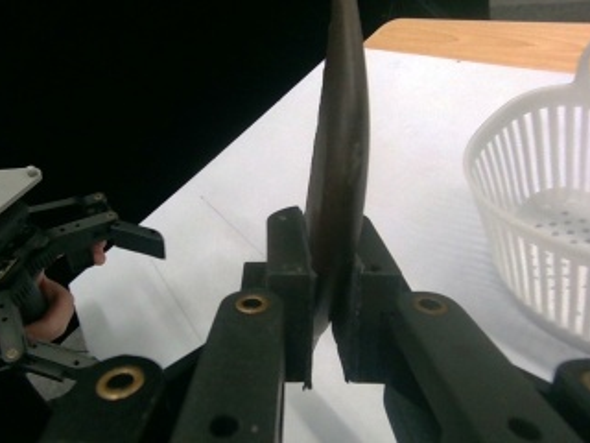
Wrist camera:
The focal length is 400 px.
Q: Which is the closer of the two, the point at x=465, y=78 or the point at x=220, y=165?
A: point at x=465, y=78
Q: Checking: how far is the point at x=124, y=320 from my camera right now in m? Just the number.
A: 0.416
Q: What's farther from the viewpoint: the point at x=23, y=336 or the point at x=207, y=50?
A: point at x=207, y=50
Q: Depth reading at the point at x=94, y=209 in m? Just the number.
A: 0.297
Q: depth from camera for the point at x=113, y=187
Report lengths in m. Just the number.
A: 1.017
